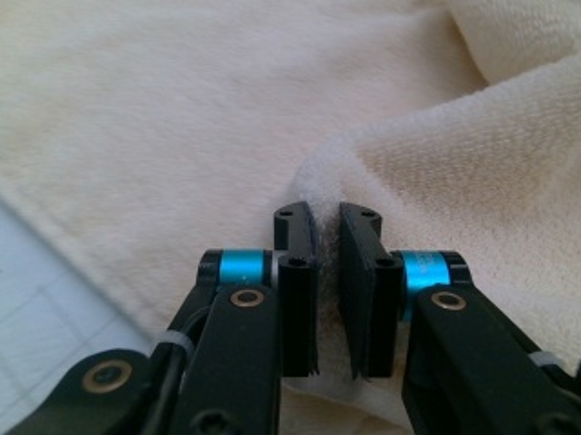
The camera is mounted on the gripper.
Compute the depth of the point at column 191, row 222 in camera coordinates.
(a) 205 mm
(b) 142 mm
(b) 142 mm
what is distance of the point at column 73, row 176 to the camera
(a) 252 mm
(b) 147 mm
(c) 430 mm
(b) 147 mm
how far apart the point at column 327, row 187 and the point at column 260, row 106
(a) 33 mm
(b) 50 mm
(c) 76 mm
(c) 76 mm
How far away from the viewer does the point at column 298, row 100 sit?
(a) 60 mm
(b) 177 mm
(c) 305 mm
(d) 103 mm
(b) 177 mm
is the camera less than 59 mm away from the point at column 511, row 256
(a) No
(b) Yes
(a) No
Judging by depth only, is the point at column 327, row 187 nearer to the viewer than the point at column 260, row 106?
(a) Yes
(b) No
(a) Yes
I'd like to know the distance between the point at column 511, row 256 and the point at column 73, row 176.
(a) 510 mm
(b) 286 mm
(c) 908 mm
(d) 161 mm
(d) 161 mm
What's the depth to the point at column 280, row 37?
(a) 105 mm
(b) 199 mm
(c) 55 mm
(b) 199 mm
